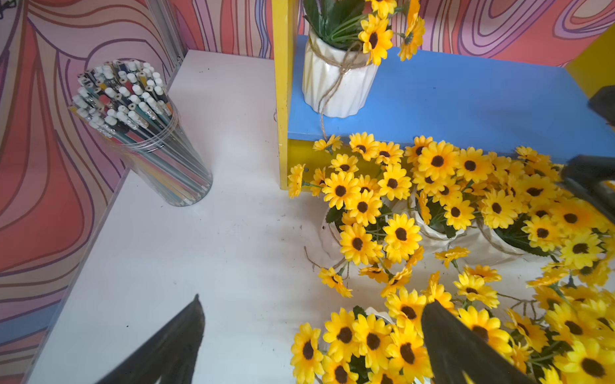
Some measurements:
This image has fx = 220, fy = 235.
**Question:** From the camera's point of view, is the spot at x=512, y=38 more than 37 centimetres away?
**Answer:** yep

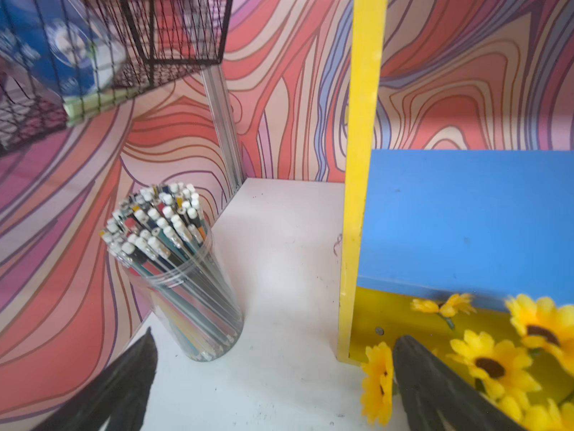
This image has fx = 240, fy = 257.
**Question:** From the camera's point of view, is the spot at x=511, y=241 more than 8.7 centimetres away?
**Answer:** yep

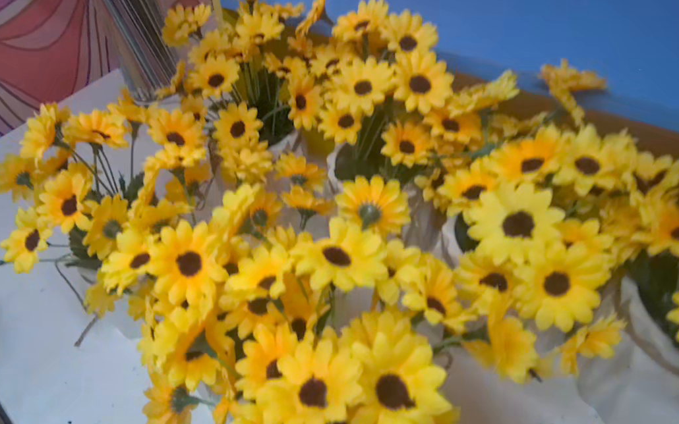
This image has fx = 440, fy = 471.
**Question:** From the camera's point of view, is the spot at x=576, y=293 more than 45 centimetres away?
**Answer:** nope

